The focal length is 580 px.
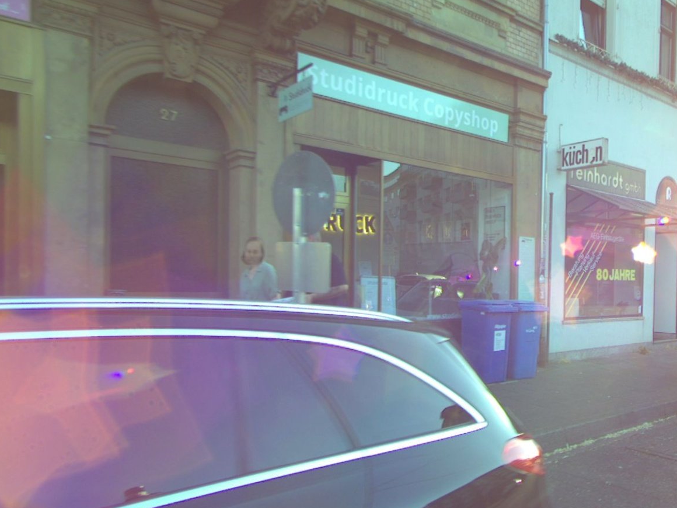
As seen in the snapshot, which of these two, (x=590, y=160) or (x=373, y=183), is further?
(x=373, y=183)

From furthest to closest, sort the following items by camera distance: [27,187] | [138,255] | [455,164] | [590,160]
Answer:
[590,160], [455,164], [138,255], [27,187]

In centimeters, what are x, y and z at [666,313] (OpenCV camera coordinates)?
(730, 127, 1205)

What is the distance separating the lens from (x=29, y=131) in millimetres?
5271

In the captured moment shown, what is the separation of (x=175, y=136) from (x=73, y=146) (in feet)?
3.67

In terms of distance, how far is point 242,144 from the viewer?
643cm

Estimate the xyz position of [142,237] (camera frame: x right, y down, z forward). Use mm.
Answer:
(-1945, -151, 6141)

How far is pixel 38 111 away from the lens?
5.35 m

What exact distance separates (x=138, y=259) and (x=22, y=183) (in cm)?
121

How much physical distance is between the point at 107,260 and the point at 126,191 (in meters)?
0.68

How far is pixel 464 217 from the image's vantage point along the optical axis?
10.2 metres

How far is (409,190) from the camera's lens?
11581mm

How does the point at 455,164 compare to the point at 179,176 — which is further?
the point at 455,164

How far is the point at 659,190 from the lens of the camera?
1219cm

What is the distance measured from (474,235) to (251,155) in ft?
13.3

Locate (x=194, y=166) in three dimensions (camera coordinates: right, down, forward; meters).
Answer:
(-1.48, -0.87, 6.39)

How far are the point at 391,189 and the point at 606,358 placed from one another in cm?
512

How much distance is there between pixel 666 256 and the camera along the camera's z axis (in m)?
12.1

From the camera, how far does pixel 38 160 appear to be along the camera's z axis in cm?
530

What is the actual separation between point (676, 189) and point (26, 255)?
12.1m

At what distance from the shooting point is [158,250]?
20.3 feet

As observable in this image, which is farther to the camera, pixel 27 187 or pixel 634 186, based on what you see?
pixel 634 186

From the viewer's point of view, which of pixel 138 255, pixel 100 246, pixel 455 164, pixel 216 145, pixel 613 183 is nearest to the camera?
pixel 100 246
